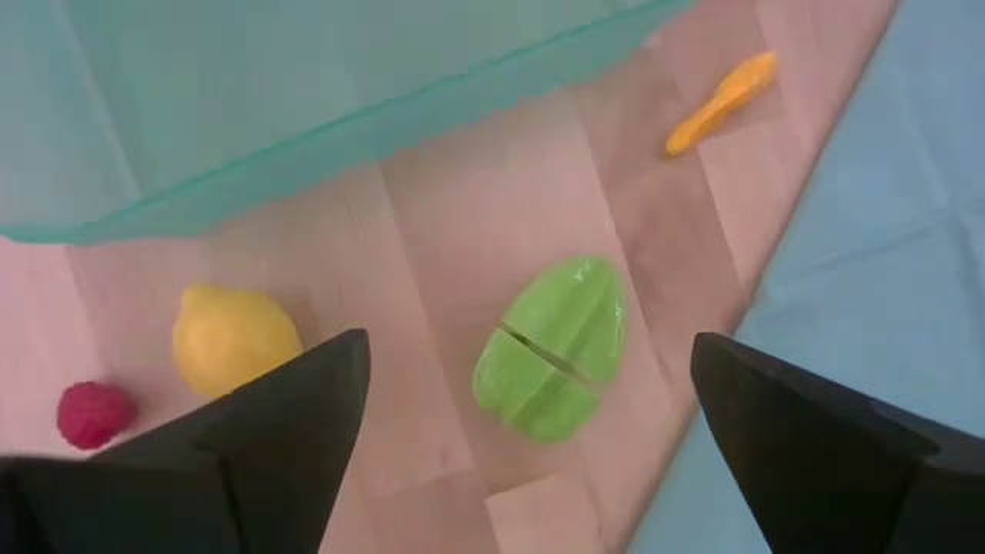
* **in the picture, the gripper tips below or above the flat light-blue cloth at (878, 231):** below
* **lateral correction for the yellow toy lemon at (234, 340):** left
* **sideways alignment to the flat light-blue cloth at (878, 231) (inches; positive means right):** 7
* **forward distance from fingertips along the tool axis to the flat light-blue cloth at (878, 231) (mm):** 125
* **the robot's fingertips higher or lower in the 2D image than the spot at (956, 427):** higher
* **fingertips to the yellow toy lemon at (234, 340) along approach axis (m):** 0.06
